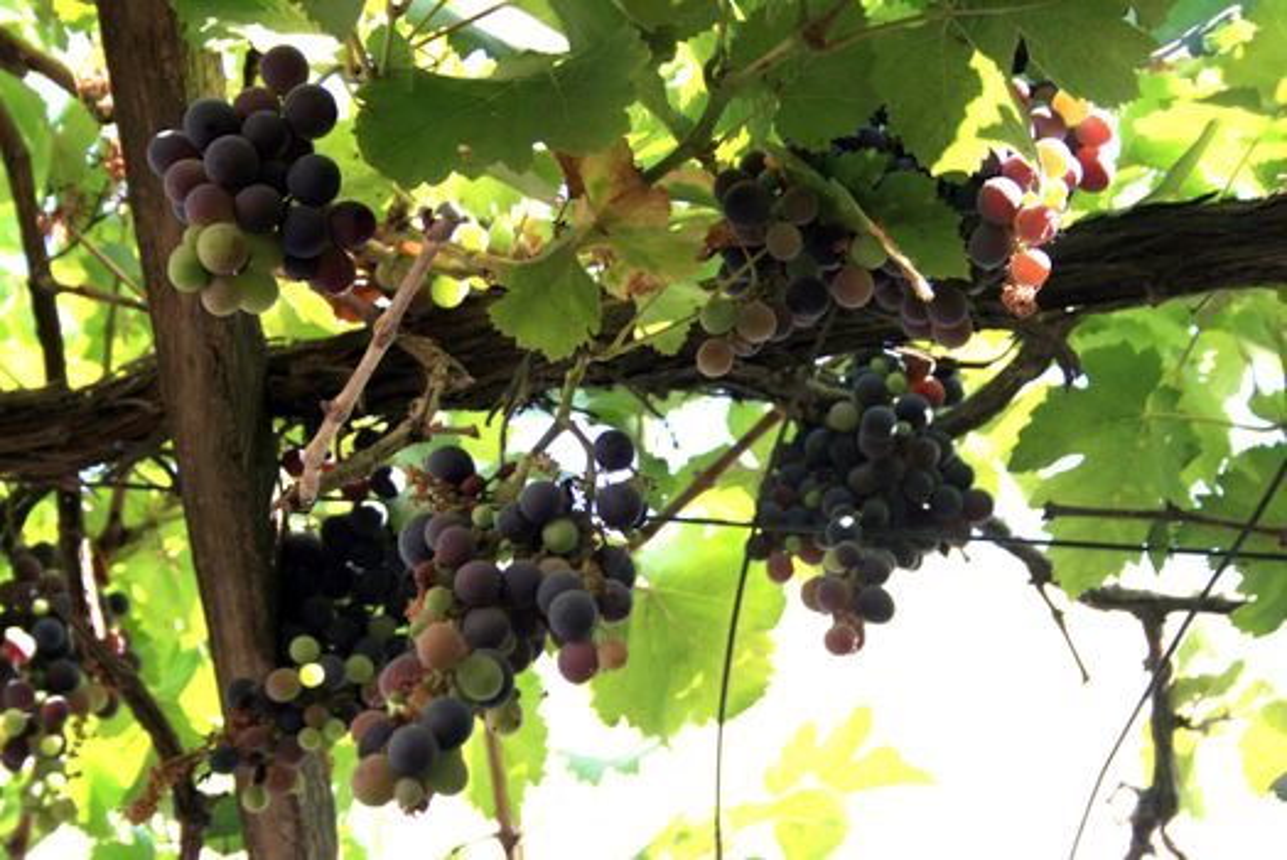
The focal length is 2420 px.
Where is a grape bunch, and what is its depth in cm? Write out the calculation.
Location: (494, 613)
Edge pixels: (372, 804), (612, 431)
Size in the image = √((612 - 372)² + (804 - 431)²) = 444 px
Physical size ≈ 14.8 cm
Distance from the camera = focal length × physical size / size in the image = 2420 × 14.8 / 444 = 80.7 cm
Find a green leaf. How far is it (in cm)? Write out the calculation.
Location: (691, 635)
Edge pixels: (647, 733), (747, 502)
Size in the image = √((747 - 647)² + (733 - 502)²) = 252 px
Physical size ≈ 11.7 cm
Distance from the camera = focal length × physical size / size in the image = 2420 × 11.7 / 252 = 112.4 cm
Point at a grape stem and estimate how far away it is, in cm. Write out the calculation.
Location: (367, 364)
Edge pixels: (291, 507), (448, 210)
Size in the image = √((448 - 291)² + (507 - 210)²) = 336 px
Physical size ≈ 11.7 cm
Distance from the camera = focal length × physical size / size in the image = 2420 × 11.7 / 336 = 84.3 cm
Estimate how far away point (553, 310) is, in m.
0.84
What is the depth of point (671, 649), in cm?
112.8
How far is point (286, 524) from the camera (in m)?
1.01
